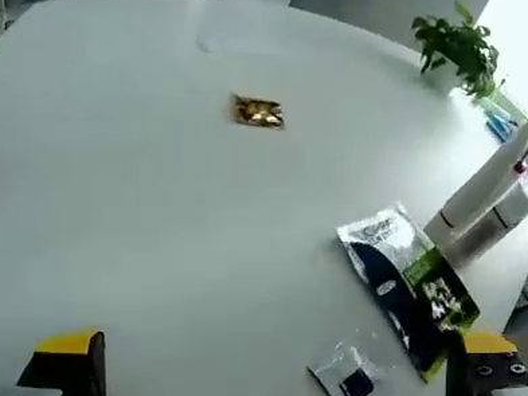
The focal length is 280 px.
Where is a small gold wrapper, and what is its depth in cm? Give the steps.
Location: (257, 113)
Edge pixels: (233, 108), (282, 116)
Apparent span = √((282 − 233)² + (116 − 108)²) = 50 px
Physical span ≈ 6.2 cm
Depth = focal length × physical span ÷ apparent span = 280 × 6.2 ÷ 50 = 34.7 cm
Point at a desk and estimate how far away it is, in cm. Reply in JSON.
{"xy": [83, 193], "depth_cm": 19.2}
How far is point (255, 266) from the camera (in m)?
0.20
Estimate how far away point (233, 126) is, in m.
0.30
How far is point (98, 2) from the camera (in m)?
0.53
